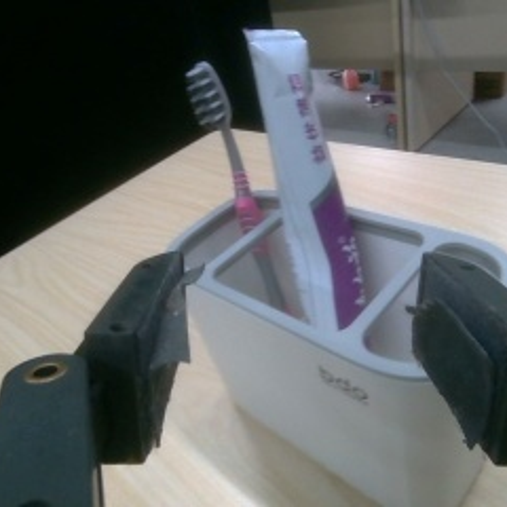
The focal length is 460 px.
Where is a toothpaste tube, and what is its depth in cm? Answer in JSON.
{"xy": [320, 237], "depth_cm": 21.3}
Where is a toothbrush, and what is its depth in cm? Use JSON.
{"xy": [212, 106], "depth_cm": 22.2}
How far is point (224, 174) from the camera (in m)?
0.55
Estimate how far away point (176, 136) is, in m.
0.92
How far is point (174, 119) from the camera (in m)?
0.91
